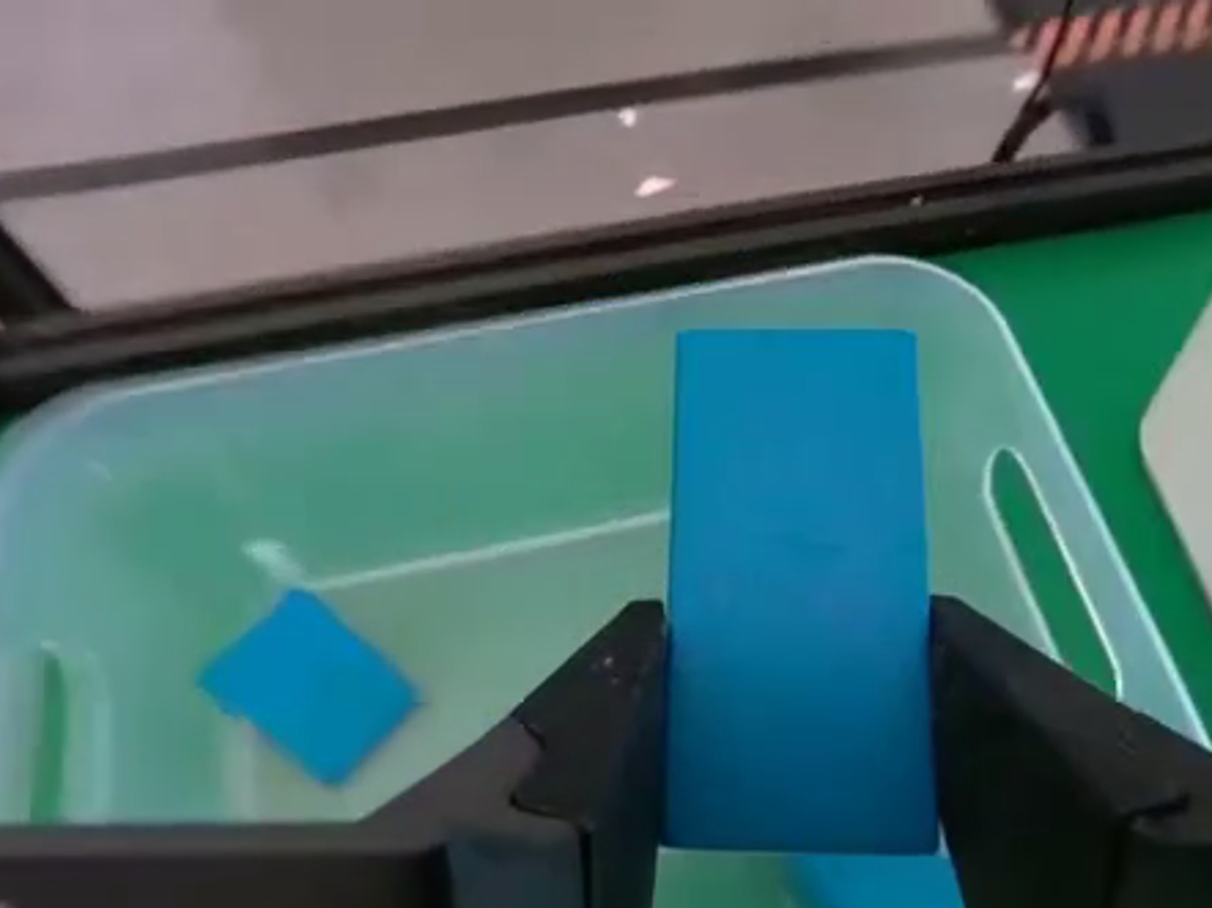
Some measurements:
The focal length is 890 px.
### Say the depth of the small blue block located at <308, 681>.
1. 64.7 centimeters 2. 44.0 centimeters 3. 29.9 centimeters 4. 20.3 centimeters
4

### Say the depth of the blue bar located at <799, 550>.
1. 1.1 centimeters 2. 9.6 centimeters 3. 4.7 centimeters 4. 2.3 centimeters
2

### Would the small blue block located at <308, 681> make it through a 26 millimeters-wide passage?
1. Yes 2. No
2

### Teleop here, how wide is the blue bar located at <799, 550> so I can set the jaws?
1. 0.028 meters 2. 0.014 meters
1

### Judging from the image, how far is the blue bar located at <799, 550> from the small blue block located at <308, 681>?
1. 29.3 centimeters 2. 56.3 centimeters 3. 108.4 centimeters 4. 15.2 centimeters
4

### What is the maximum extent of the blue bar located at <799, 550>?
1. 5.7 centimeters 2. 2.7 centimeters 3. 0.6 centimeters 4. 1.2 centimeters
1

